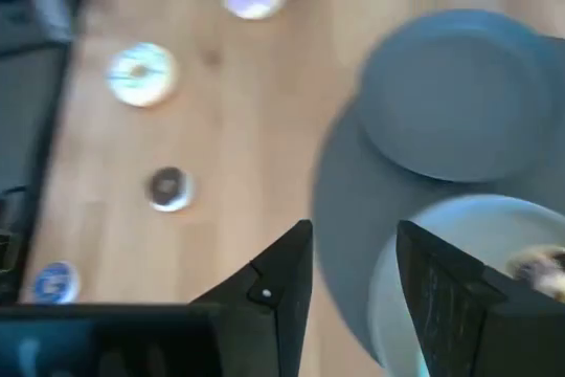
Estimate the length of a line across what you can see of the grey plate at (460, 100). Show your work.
Physical size ≈ 19.0 cm
Edges: (363, 73), (558, 115)
Apparent size = sqrt((558 - 363)^2 + (115 - 73)^2) = 199 px
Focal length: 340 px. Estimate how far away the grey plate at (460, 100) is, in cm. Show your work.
Depth = focal length * physical size / apparent size = 340 * 19.0 / 199 = 32.5 cm
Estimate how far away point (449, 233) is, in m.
0.301
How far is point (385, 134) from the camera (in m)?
0.343
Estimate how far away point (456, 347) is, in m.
0.071
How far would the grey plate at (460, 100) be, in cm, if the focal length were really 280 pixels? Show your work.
Depth = focal length * physical size / apparent size = 280 * 19.0 / 199 = 26.7 cm
